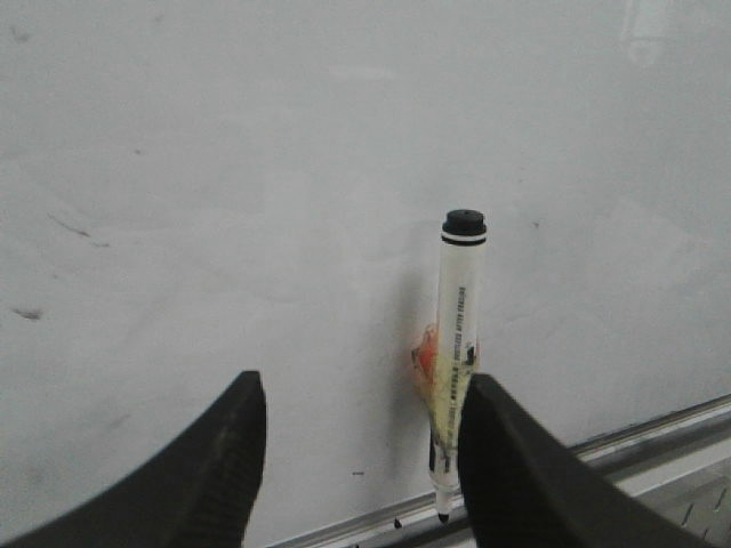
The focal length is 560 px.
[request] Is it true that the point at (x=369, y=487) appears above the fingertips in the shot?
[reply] No
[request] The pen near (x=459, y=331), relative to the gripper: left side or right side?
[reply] Right
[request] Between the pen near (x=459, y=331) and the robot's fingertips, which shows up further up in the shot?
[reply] The pen near (x=459, y=331)
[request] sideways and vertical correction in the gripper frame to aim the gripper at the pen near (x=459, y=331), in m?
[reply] 0.034 m right / 0.023 m down
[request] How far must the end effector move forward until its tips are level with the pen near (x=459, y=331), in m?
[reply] 0.076 m
